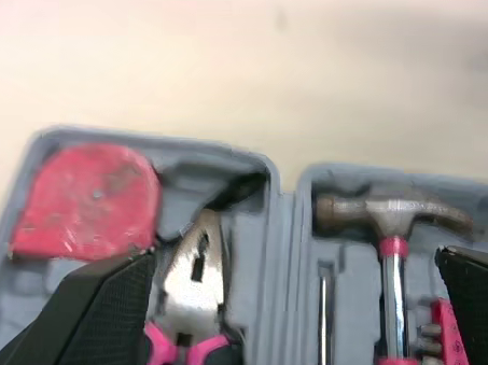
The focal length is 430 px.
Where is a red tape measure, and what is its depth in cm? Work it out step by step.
Position in the image: (83, 204)
Edge pixels: (27, 197), (159, 206)
Apparent size = sqrt((159 - 27)^2 + (206 - 197)^2) = 132 px
Real size ≈ 6.0 cm
Depth = focal length * real size / apparent size = 430 * 6.0 / 132 = 19.5 cm
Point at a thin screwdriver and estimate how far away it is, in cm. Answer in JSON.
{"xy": [321, 321], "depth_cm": 17.6}
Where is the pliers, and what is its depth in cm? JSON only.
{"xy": [190, 290], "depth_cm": 17.6}
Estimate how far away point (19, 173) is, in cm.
19.9
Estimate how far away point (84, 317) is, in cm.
6.4
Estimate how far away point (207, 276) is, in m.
0.179
